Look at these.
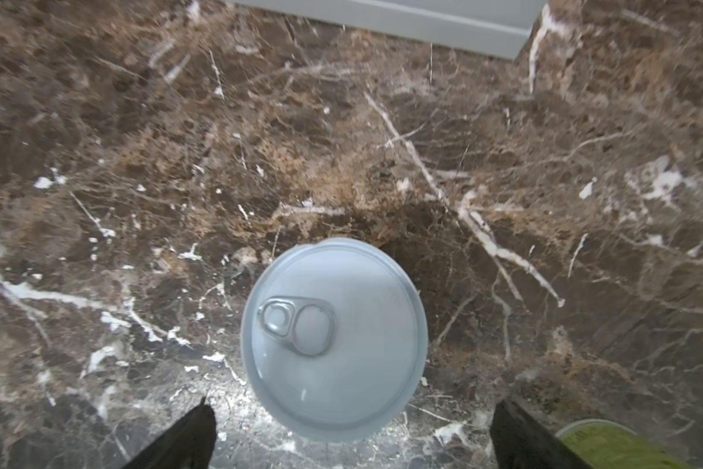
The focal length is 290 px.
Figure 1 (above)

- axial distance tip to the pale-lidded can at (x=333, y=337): 2.9 centimetres
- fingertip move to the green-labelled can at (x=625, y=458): 13.0 centimetres right, 5.5 centimetres down and 1.8 centimetres forward
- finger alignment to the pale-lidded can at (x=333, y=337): 0.8 centimetres left and 0.6 centimetres up
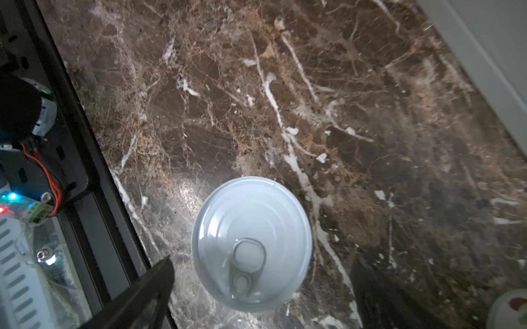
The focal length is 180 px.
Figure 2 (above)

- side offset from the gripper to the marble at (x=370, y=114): 11.2 centimetres right
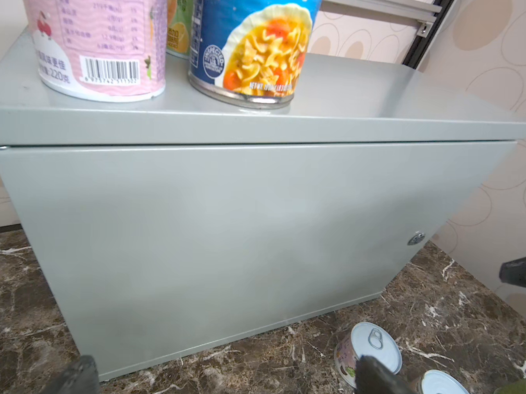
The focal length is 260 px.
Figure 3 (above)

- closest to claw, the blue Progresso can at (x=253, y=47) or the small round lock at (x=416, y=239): the blue Progresso can
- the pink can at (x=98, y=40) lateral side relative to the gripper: left
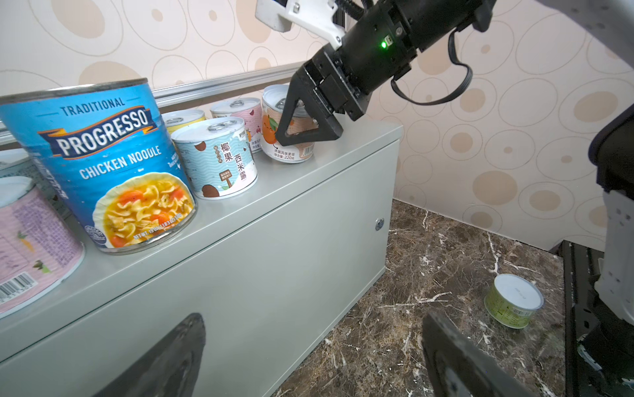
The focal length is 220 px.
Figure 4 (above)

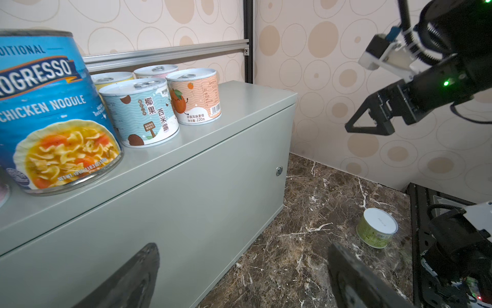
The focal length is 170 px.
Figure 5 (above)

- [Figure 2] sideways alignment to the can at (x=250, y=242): 0.7 centimetres left
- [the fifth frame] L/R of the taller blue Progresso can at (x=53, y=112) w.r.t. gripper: left
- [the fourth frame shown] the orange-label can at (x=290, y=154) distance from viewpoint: 27.5 centimetres
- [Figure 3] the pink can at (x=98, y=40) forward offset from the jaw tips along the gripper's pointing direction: 9.3 centimetres
